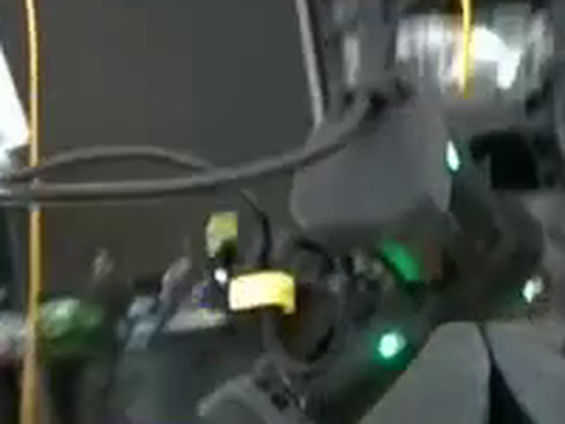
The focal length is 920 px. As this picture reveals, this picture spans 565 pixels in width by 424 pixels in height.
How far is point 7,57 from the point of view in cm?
432.0

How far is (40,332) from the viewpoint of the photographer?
2.716 meters

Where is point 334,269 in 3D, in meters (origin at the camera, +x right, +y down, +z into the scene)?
(0.022, 0.023, 0.370)

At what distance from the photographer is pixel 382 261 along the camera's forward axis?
0.340 metres

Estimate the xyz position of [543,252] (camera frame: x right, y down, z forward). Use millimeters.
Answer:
(110, 17, 374)

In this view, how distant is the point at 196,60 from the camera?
3777 millimetres

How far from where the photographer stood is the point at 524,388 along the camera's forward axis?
0.274ft

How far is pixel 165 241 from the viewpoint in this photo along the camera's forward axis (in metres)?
2.962

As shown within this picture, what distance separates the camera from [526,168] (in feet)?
1.274

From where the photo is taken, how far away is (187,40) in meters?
3.786

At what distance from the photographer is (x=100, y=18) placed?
3.902 meters

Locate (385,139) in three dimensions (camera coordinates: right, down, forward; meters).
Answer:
(0.038, -0.026, 0.333)
